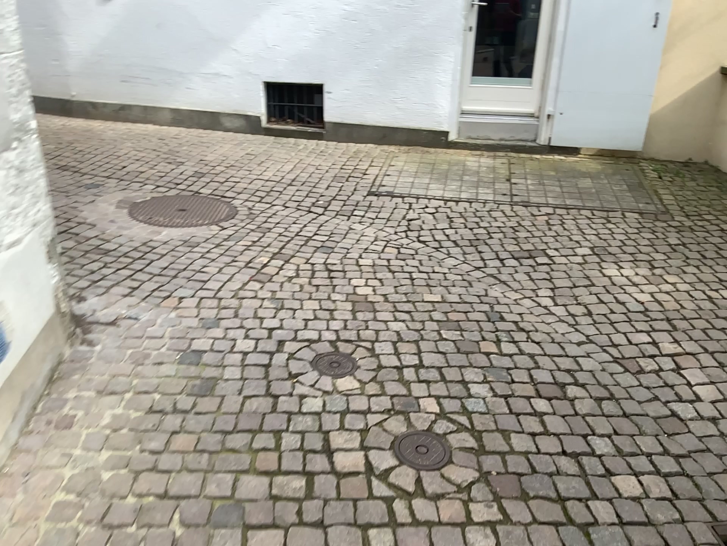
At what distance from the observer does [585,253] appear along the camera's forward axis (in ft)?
12.3

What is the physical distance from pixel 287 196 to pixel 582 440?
3136mm

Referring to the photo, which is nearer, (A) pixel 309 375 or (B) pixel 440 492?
(B) pixel 440 492

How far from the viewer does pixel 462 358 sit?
2.63 m

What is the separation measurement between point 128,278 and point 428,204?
230 cm

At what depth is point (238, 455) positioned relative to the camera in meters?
2.01

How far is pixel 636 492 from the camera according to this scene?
76.9 inches

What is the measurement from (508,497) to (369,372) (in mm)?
789

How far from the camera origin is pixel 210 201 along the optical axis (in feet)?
14.8

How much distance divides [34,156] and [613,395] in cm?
243

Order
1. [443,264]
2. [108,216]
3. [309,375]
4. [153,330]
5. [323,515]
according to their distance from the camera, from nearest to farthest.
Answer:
1. [323,515]
2. [309,375]
3. [153,330]
4. [443,264]
5. [108,216]

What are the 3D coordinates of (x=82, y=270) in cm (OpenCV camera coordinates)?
(-147, -2, 323)

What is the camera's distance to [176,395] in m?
2.28

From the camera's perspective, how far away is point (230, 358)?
2.53 meters

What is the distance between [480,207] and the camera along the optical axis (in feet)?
14.8

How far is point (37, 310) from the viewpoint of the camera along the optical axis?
7.30 ft

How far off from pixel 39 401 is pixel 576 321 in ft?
7.80

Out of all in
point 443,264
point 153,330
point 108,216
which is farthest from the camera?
point 108,216

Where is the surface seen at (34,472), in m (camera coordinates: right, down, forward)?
(-1.01, 0.62, 1.89)

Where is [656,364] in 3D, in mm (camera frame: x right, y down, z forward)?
(1309, 397, 2650)

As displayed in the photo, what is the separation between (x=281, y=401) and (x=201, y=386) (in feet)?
1.06

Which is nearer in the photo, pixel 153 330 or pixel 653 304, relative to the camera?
pixel 153 330

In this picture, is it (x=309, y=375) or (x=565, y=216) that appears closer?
(x=309, y=375)
